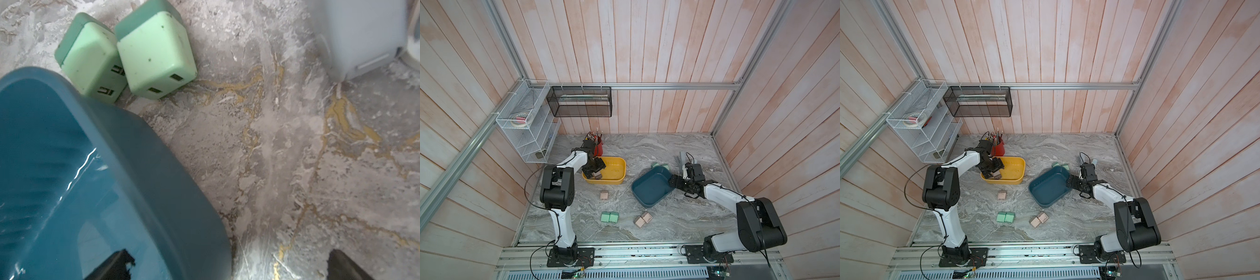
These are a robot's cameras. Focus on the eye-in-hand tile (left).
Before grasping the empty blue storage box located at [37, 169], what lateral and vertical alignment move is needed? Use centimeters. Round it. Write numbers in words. left fourteen centimetres and up zero centimetres
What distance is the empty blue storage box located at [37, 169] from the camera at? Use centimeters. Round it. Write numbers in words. fifteen centimetres
